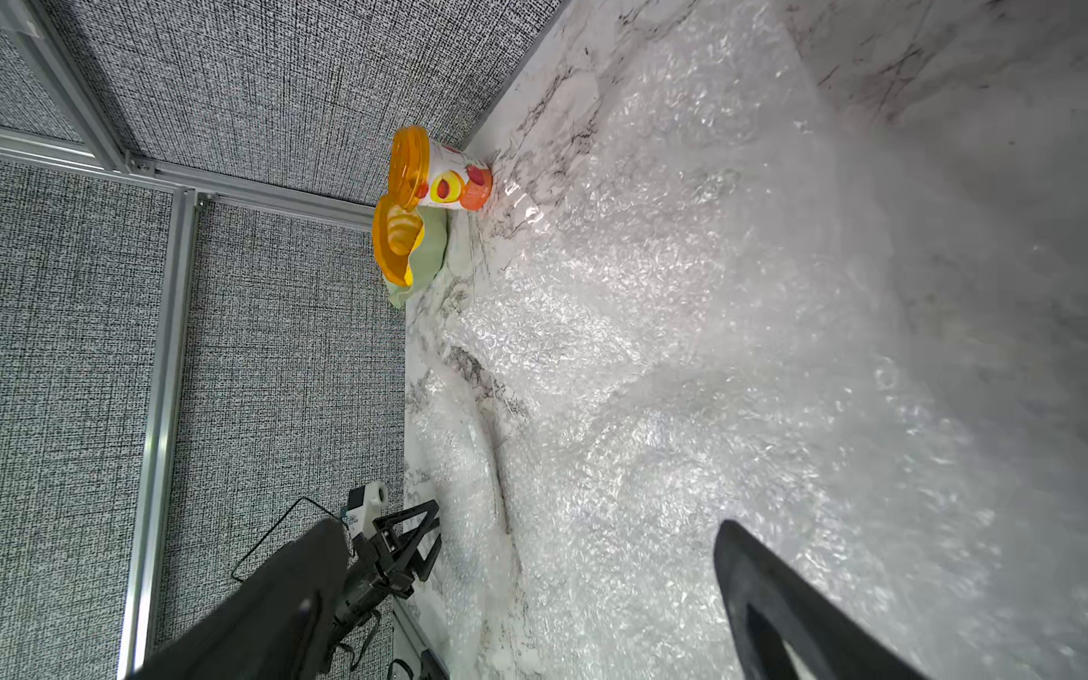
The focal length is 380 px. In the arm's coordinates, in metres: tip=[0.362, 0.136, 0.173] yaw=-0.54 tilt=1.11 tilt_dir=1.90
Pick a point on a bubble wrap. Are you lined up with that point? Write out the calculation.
Bubble wrap: at (772, 338)
Spot straight below the gripper: (532, 547)
Error right in the picture ≈ -0.015 m (as if seen from straight overhead; perspective puts the point's pixel right of the landing spot)
Error up in the picture ≈ 0.063 m
Picture right, in the arm's axes = (cos(yaw), sin(yaw)) = (cos(-0.54), sin(-0.54)) = (0.858, -0.514)
Picture up, in the arm's axes = (-sin(yaw), cos(yaw)) = (0.514, 0.858)
Move = error right * picture right + error up * picture up = -0.015 * (0.858, -0.514) + 0.063 * (0.514, 0.858) = (0.020, 0.062) m
New position = tip + move = (0.362, 0.136) + (0.020, 0.062) = (0.382, 0.198) m
Length of the move = sqrt(0.020^2 + 0.062^2) = 0.065 m
Lined up (within 0.02 m)? 0.065 >= 0.02, so no
